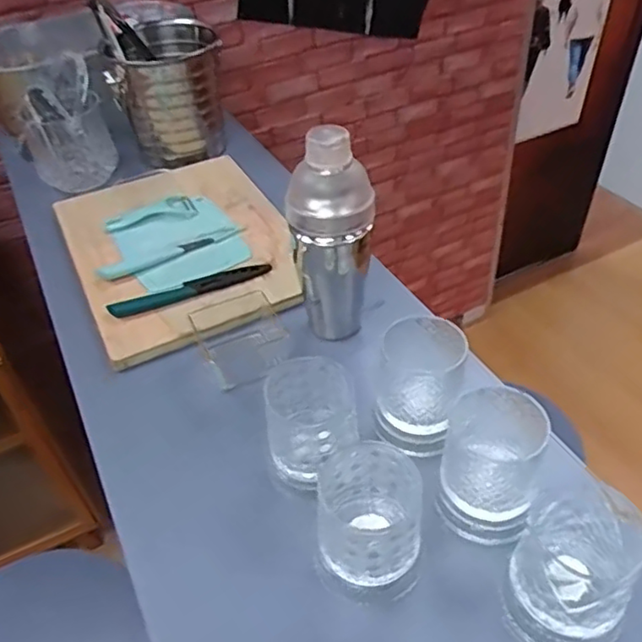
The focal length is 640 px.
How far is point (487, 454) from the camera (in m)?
0.49
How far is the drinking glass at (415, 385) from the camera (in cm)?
59.1
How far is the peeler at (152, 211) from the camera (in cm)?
85.3
